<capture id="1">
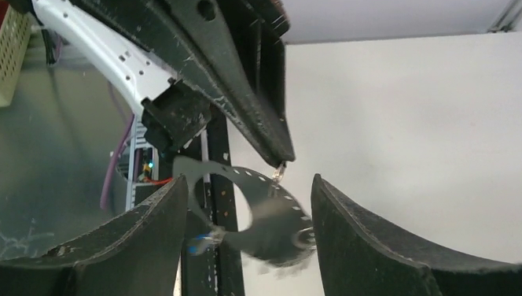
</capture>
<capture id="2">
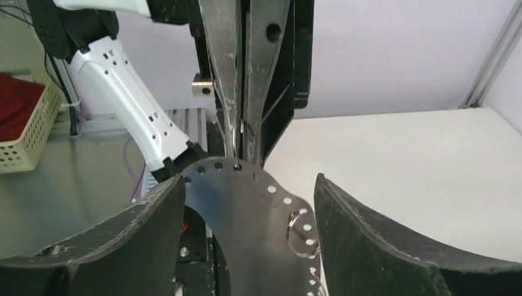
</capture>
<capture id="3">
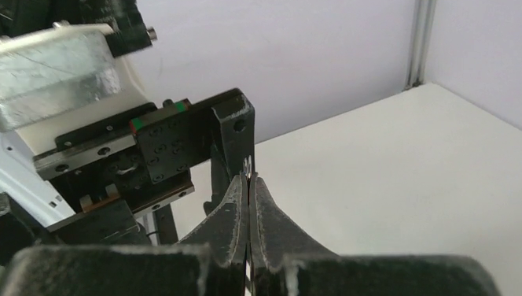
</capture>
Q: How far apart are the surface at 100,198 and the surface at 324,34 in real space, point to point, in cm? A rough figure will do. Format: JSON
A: {"answer_cm": 67}
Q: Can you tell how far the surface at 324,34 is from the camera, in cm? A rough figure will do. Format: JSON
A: {"answer_cm": 75}
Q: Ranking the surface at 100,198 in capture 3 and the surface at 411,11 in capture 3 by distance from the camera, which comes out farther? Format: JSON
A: {"answer": "surface at 411,11 in capture 3"}
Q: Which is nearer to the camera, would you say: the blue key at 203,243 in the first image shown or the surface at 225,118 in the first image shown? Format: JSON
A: {"answer": "blue key at 203,243 in the first image shown"}
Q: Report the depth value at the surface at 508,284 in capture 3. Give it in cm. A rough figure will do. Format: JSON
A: {"answer_cm": 47}
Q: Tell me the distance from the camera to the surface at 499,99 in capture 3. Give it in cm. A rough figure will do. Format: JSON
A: {"answer_cm": 72}
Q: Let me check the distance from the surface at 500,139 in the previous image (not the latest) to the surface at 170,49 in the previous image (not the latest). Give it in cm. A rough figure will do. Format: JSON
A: {"answer_cm": 79}
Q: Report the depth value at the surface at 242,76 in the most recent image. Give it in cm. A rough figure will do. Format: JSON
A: {"answer_cm": 74}
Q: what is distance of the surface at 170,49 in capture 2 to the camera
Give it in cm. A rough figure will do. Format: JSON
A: {"answer_cm": 73}
